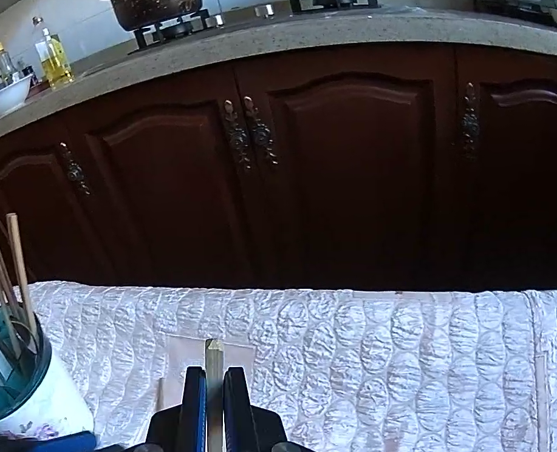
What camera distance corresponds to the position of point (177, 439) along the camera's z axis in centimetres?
7.5

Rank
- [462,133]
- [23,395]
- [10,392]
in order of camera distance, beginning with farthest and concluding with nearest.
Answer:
[462,133] > [10,392] > [23,395]

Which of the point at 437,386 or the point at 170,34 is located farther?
the point at 170,34

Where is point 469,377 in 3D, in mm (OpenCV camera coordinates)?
(181, 126, 290)

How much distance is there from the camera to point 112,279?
3.202 feet

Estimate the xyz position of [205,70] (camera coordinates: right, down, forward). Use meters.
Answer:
(-0.120, -0.286, 0.631)

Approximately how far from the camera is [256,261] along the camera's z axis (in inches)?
34.41

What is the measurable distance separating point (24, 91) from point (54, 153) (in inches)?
9.71

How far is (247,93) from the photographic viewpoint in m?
0.653

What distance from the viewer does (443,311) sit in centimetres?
32.6

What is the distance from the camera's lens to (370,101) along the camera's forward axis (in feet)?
2.091

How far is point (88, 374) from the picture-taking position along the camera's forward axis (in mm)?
373

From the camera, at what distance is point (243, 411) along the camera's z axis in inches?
3.50

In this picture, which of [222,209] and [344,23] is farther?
[222,209]

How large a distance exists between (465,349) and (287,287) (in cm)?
62.6

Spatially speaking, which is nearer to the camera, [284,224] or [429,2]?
[284,224]

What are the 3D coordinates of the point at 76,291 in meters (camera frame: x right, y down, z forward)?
(-0.259, 0.080, 0.429)

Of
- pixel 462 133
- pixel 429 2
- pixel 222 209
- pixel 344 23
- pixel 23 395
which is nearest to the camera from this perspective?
pixel 23 395

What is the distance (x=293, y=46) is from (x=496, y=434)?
1.956 feet

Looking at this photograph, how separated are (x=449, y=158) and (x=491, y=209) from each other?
6.07 inches

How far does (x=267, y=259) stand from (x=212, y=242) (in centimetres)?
13.4

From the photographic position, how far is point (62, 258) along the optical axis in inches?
37.46

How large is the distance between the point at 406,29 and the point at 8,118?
83.8 centimetres
